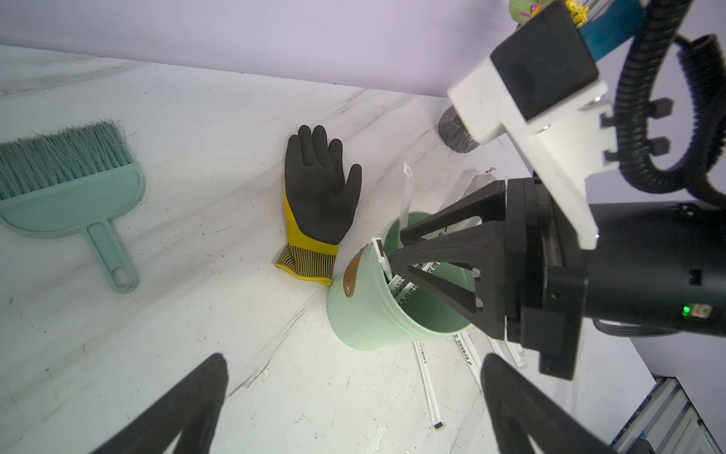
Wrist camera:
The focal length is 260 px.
Operator: From the camera's view, which side of the green hand brush located at x=72, y=178 should you push, left or right, to slide it toward the black-and-yellow glove located at x=321, y=199?
A: left
B: right
Robot: A: left
Operator: Which edge of the image, left or right, is the gripper closer to than the green hand brush located at x=72, y=178 is?
A: right
B: left
Robot: A: right
Operator: Would the black-and-yellow glove located at x=321, y=199 survive a crop that discards everything to the right of the gripper?
A: yes
B: no
Robot: A: yes
